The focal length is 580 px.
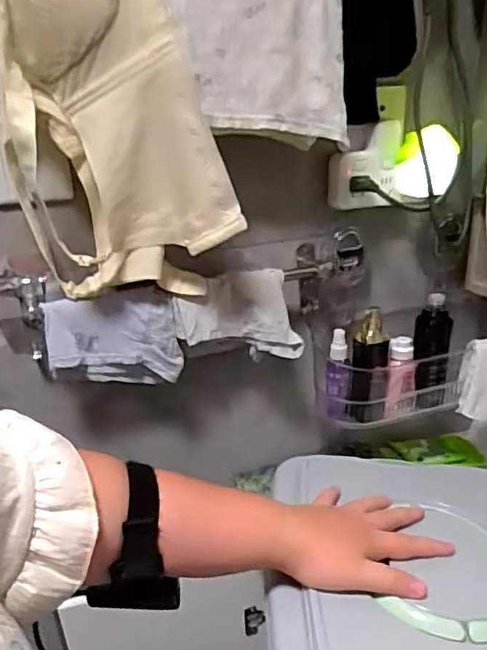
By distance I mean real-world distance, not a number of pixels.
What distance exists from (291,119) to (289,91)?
2.6cm

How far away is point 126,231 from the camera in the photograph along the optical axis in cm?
65.0

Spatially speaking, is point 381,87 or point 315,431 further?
point 315,431

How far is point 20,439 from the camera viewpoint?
1.189ft

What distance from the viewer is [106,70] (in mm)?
584

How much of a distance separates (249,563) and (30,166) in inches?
16.34

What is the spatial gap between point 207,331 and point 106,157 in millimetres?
218

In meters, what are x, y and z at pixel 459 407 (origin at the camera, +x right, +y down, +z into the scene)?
(0.302, 0.118, 0.803)

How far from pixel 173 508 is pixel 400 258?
2.002 feet

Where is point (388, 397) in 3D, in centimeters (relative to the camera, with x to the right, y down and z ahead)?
(19.0, 9.8, 75.6)

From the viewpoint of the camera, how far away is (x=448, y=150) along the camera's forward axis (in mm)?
746

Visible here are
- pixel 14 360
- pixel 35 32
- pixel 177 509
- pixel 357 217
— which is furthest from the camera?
pixel 357 217

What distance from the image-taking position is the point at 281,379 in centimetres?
83.9

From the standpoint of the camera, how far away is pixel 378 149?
76.6 centimetres

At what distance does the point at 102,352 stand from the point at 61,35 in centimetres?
31.2

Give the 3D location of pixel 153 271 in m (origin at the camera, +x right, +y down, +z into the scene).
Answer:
(-0.100, -0.055, 0.663)

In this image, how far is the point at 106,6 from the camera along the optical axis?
560 mm

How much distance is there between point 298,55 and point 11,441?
48.5cm

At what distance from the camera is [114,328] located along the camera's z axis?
683mm

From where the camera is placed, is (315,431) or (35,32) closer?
(35,32)

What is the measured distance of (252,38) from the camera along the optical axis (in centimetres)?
63.4

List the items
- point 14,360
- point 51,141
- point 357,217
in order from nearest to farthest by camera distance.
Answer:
point 51,141 → point 14,360 → point 357,217

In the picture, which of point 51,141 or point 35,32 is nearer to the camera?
point 35,32
